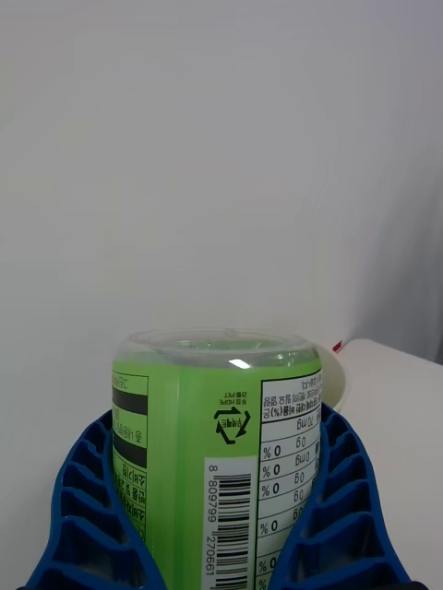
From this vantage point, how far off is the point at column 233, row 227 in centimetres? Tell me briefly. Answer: Its depth is about 50.0 centimetres.
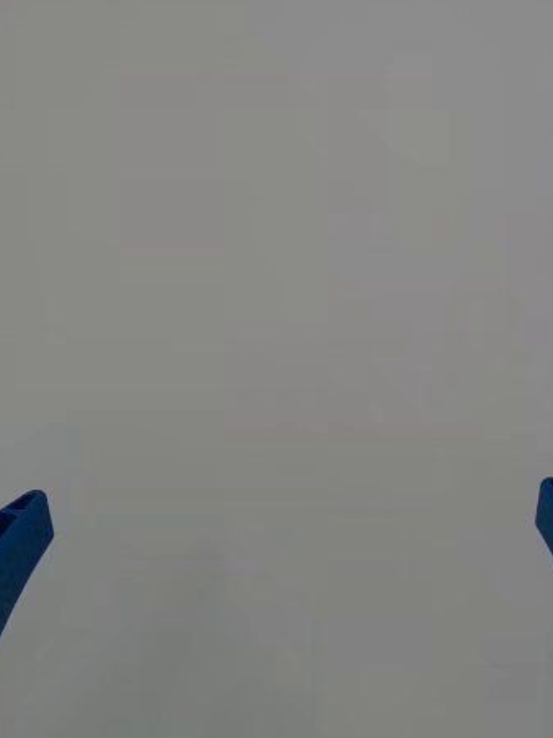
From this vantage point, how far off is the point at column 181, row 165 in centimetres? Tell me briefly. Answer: Its depth is about 30.3 centimetres.
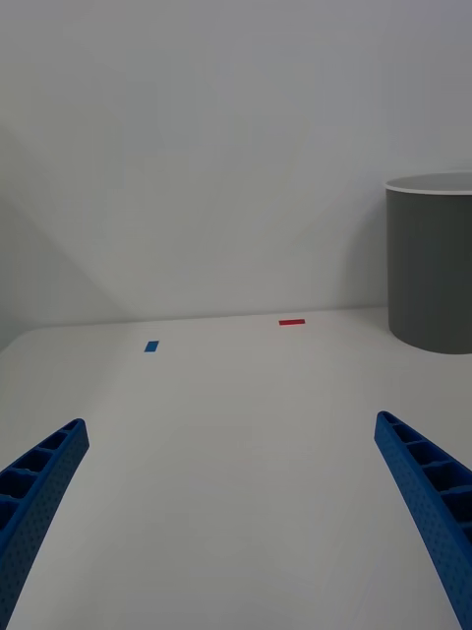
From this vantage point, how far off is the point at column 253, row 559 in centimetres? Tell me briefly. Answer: Its depth is about 30.9 centimetres.
